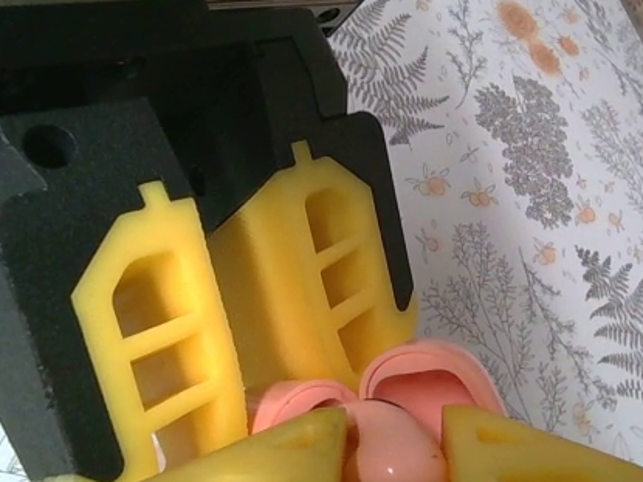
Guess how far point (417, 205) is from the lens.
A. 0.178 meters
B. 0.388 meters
B. 0.388 meters
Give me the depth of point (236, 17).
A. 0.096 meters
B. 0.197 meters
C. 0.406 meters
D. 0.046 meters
A. 0.096 meters
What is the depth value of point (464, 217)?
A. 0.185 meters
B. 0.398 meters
B. 0.398 meters
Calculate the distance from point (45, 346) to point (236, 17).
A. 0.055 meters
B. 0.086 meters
A. 0.055 meters
